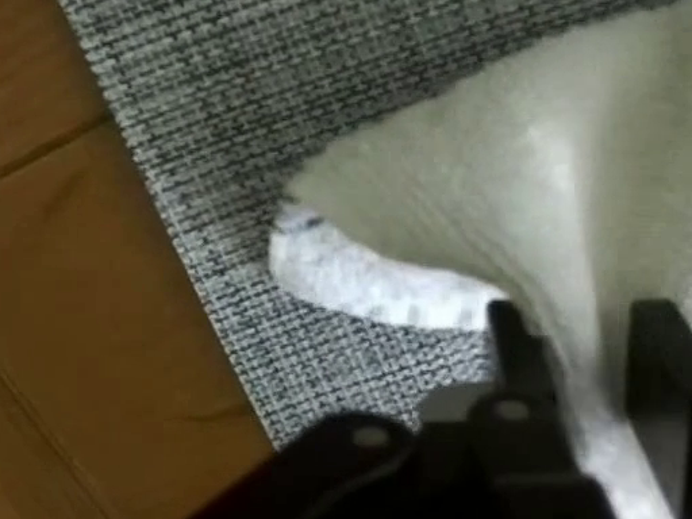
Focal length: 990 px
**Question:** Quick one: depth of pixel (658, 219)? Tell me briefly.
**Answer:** The camera is 165 mm from pixel (658, 219).

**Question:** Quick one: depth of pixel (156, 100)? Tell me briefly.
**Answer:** The camera is 222 mm from pixel (156, 100).

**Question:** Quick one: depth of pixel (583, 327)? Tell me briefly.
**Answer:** The camera is 164 mm from pixel (583, 327).

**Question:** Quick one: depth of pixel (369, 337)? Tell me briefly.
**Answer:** The camera is 242 mm from pixel (369, 337).

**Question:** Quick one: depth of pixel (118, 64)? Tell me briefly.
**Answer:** The camera is 219 mm from pixel (118, 64).

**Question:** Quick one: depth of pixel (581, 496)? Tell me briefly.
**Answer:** The camera is 100 mm from pixel (581, 496).

